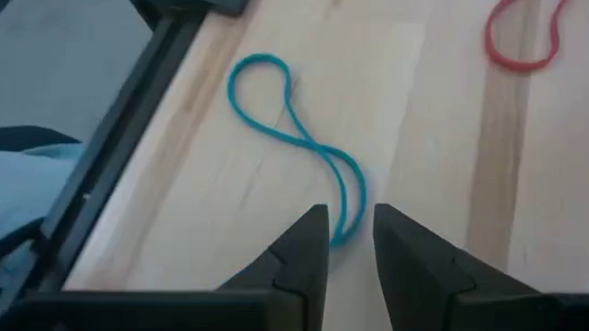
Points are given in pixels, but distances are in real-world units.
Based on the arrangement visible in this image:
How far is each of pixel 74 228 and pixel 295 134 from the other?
8.6cm

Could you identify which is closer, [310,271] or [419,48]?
[310,271]

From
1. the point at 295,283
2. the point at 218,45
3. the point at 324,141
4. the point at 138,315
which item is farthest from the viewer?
the point at 218,45

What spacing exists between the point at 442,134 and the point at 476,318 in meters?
0.087

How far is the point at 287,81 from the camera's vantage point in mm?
142

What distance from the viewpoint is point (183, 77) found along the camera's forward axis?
0.153 m

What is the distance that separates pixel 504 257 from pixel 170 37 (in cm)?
15.6

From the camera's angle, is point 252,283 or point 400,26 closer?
point 252,283

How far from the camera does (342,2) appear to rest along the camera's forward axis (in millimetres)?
154

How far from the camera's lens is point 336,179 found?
127mm

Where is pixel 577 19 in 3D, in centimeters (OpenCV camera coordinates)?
(11.2, -5.8, 13.4)

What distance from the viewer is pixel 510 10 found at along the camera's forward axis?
140mm

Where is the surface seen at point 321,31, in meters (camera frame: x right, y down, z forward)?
(0.012, -0.056, 0.150)

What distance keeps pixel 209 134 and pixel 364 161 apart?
0.059 m

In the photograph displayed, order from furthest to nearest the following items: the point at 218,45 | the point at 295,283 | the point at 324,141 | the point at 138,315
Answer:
the point at 218,45 → the point at 324,141 → the point at 295,283 → the point at 138,315

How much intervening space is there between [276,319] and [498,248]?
0.099 meters

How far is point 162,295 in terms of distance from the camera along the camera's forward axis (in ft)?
0.121

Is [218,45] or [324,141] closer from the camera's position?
[324,141]

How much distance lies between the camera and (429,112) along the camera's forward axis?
0.130m

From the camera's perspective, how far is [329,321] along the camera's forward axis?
0.366ft

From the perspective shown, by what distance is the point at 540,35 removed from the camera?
13.4 centimetres

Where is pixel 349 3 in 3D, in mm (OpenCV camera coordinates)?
(24, -70, 153)

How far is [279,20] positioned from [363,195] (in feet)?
0.280
